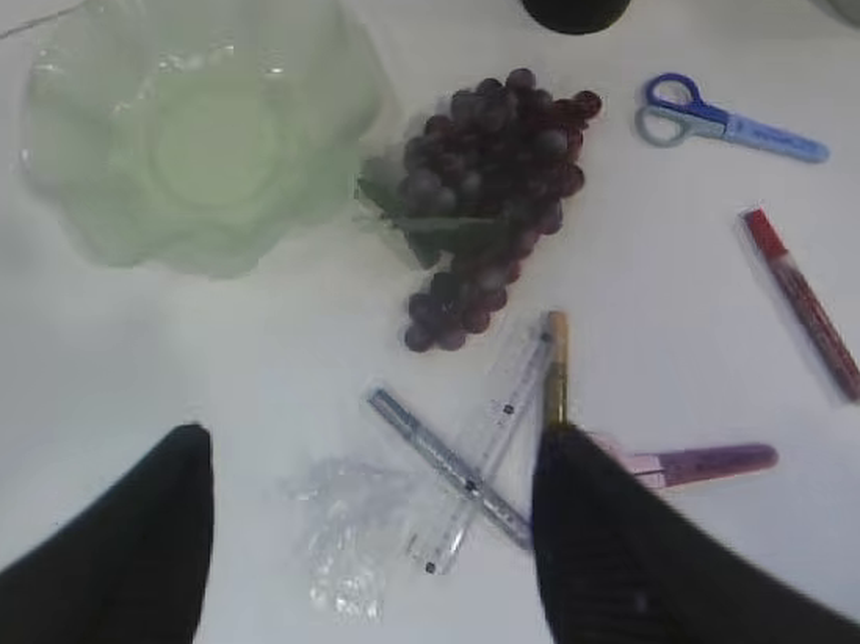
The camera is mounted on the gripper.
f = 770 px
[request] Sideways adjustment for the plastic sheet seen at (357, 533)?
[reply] left: 0.6 cm
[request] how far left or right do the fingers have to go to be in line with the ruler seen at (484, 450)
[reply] right: 7.1 cm
